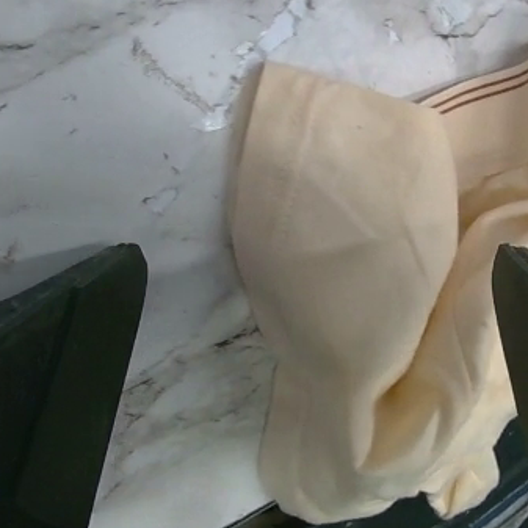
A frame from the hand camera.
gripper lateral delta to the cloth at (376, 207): 1.5 centimeters right
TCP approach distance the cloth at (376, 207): 2.1 centimeters
